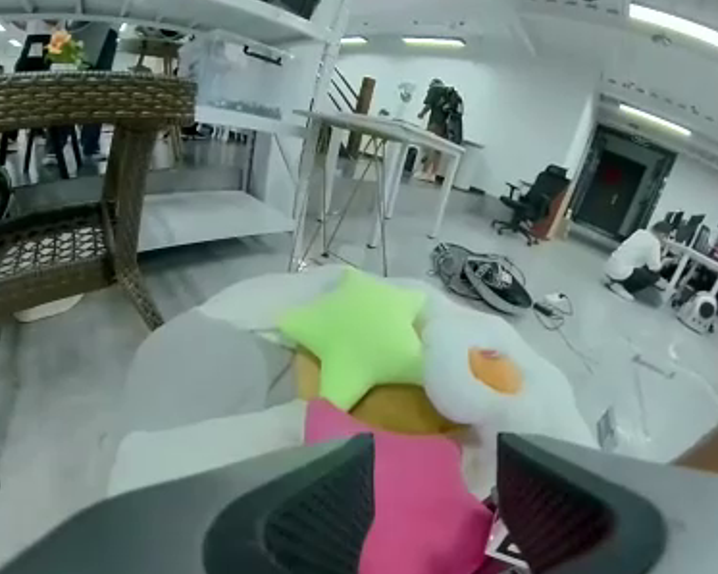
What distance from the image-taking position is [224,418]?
0.456 metres

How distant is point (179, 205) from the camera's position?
1.380 meters

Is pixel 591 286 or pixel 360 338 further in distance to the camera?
pixel 591 286

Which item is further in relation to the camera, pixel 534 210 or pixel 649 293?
pixel 534 210

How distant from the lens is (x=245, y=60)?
40.18 inches

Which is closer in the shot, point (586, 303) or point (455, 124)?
point (586, 303)

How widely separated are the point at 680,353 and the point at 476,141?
432.4cm

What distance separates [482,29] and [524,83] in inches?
47.28

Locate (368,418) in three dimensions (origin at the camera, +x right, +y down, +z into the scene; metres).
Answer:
(0.010, 0.242, 0.511)

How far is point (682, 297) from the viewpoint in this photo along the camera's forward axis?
7.693ft

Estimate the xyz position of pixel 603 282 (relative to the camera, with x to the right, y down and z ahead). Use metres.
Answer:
(2.697, -0.067, 2.496)

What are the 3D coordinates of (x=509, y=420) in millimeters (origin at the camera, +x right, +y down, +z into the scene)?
(249, 236, 426)

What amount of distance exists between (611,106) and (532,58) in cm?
186.9

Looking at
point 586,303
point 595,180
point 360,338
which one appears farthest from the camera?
point 595,180

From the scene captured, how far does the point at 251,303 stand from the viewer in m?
0.694

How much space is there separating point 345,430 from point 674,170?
282.27 inches

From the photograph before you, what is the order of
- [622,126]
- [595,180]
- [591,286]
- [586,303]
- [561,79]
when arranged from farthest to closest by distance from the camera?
1. [595,180]
2. [622,126]
3. [561,79]
4. [591,286]
5. [586,303]

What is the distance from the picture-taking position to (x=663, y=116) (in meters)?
2.633

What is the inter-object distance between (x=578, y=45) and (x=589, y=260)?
3.289m

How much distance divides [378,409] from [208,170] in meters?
1.697

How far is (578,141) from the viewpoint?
339.6 cm

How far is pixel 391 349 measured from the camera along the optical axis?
0.547 meters

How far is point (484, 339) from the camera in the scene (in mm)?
602
